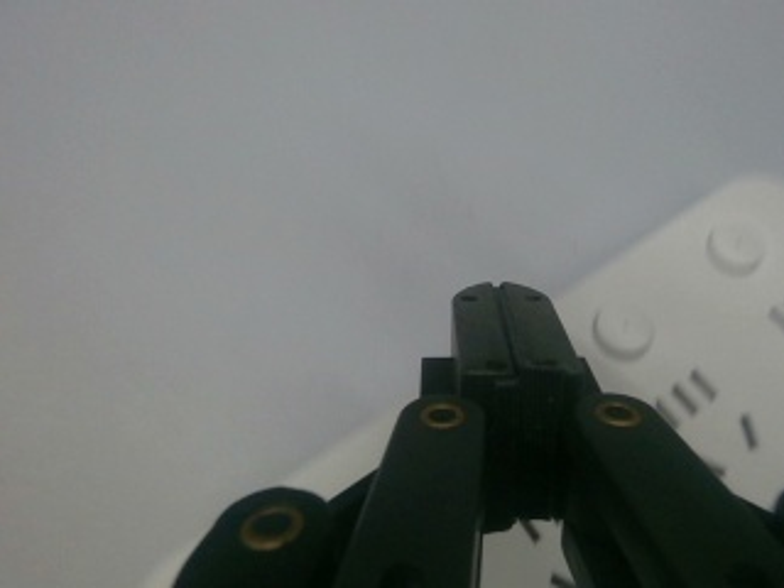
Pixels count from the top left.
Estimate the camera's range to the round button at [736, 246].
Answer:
14.5 cm
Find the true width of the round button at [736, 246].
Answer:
1.6 cm
